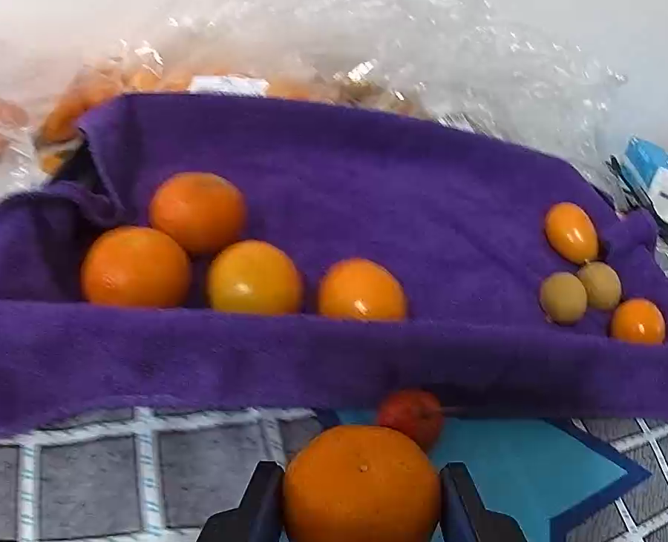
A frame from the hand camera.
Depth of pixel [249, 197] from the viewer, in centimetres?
23.8
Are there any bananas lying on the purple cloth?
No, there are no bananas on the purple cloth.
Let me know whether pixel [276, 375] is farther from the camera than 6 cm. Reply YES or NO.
YES
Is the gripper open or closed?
Partly open, around an orange fruit.
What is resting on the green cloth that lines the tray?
The cloth is purple; round fruits rest on it.
